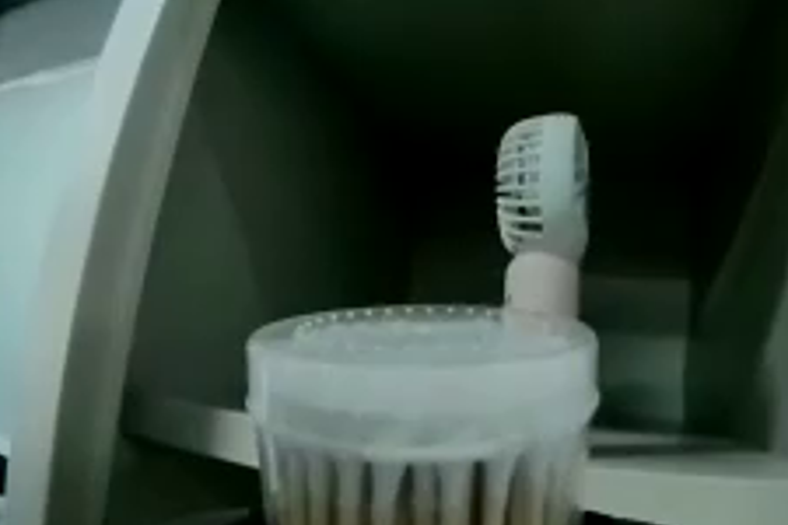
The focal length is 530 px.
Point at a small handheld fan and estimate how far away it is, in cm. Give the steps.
Location: (544, 155)
Edge pixels: (499, 217), (586, 217)
Apparent span = 586 − 499 = 87 px
Actual span ≈ 3.3 cm
Depth = focal length × actual span / apparent span = 530 × 3.3 / 87 = 20.1 cm
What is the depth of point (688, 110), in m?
0.356
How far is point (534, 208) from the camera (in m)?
0.189
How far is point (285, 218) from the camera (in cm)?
32.9
